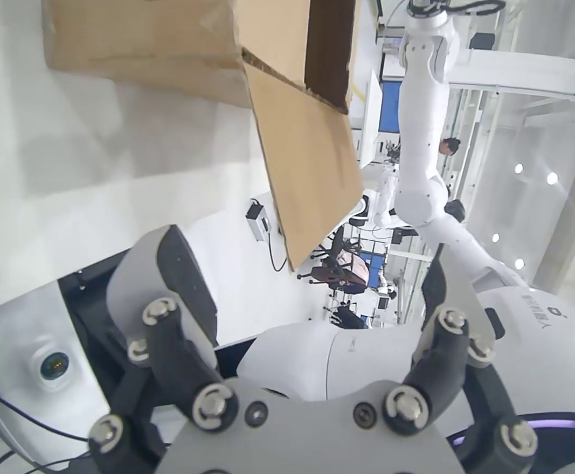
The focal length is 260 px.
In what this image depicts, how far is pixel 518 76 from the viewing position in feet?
13.724

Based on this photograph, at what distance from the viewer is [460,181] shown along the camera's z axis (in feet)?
19.352

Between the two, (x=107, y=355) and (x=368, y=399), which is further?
(x=107, y=355)

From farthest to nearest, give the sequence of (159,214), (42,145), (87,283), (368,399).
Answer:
(87,283)
(159,214)
(42,145)
(368,399)

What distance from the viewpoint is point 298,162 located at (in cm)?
19.0

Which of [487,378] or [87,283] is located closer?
[487,378]

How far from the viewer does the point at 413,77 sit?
0.455 metres

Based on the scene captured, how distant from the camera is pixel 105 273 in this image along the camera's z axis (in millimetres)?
723

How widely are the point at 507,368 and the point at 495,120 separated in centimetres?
724.8

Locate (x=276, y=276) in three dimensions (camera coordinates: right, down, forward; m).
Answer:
(-0.100, 0.373, 2.457)

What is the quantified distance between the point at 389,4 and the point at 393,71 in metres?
1.474

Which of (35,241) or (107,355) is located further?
(107,355)

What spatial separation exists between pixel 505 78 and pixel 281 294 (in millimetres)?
5812

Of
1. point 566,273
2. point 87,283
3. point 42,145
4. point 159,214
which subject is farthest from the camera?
point 566,273

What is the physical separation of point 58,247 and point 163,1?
0.199 meters

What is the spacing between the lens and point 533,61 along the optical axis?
3954mm

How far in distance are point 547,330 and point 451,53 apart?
0.486 meters

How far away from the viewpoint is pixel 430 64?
43.4cm

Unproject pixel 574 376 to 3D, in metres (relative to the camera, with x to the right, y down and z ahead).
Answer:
(0.320, 0.158, 0.236)

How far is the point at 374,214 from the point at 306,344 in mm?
1495

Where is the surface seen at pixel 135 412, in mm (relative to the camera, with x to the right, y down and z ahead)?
(-43, 50, 74)

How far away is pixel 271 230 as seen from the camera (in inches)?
83.01

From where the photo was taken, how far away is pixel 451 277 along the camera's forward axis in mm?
94
